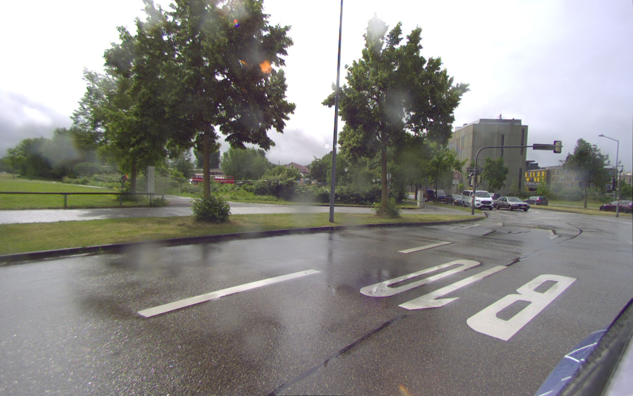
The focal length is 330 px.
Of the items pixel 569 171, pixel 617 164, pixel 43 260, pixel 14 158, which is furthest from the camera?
pixel 14 158

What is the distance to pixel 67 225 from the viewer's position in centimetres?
985

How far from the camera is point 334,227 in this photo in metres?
12.5

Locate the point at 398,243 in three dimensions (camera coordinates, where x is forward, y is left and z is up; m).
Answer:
(9.39, -2.47, -1.36)

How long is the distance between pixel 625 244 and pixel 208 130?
14.5 meters

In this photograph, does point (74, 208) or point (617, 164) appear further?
point (617, 164)

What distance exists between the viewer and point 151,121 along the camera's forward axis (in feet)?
34.2

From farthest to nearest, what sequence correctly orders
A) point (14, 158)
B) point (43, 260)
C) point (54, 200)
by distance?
point (14, 158) → point (54, 200) → point (43, 260)

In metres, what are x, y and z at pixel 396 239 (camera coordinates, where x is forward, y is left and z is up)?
(10.13, -2.61, -1.35)

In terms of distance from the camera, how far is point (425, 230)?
43.0 ft

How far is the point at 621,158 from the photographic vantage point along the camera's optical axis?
4524cm

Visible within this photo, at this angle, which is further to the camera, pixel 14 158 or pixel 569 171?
pixel 14 158

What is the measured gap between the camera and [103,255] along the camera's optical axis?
6.53 m

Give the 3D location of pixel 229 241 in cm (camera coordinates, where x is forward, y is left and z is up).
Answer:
(895, 225, -123)

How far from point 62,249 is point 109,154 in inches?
533

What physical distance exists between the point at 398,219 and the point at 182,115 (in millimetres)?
10549

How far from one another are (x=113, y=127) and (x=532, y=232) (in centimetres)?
1600

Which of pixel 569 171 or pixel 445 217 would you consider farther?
pixel 569 171

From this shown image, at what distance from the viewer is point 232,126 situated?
1162cm

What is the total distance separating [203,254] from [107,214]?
4.47m

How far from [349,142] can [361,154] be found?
68.1 inches

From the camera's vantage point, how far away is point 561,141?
2654 centimetres

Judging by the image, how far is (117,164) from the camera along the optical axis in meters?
36.8
